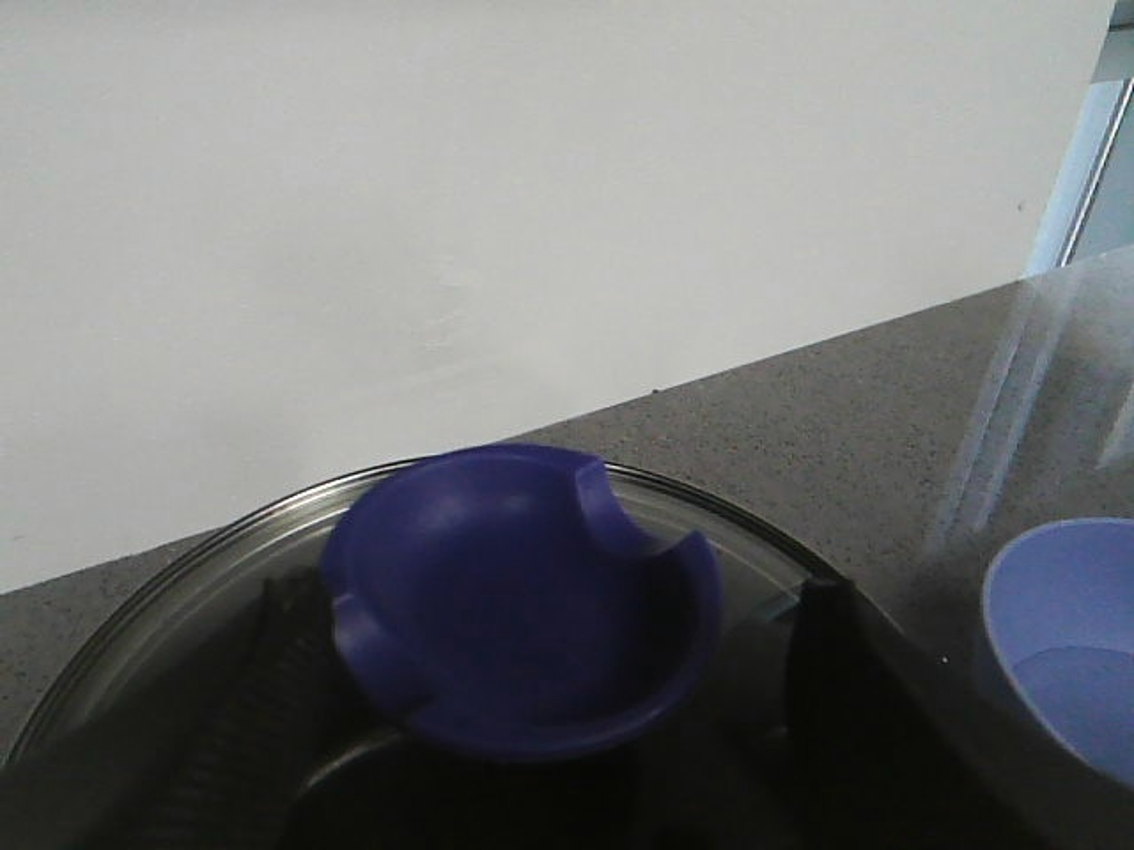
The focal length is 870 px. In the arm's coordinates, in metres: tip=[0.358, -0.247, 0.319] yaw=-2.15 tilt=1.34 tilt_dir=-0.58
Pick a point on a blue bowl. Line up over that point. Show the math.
Blue bowl: pixel (514, 620)
Where the gripper would land: (561, 679)
Gap right in the image: about -0.006 m
Gap up in the image: about 0.009 m
Image right, in the arm's axes = (cos(yaw), sin(yaw)) = (cos(-2.15), sin(-2.15)) = (-0.547, -0.837)
Image up, in the arm's axes = (-sin(yaw), cos(yaw)) = (0.837, -0.547)
Move = gap right * image right + gap up * image up = -0.006 * (-0.547, -0.837) + 0.009 * (0.837, -0.547) = (0.011, 0.000) m
New position = tip + move = (0.358, -0.247) + (0.011, 0.000) = (0.369, -0.247) m
Length of the move = sqrt(0.011^2 + 0.000^2) = 0.011 m
Lined up before the move (within 0.02 m)? 0.011 < 0.02, so yes
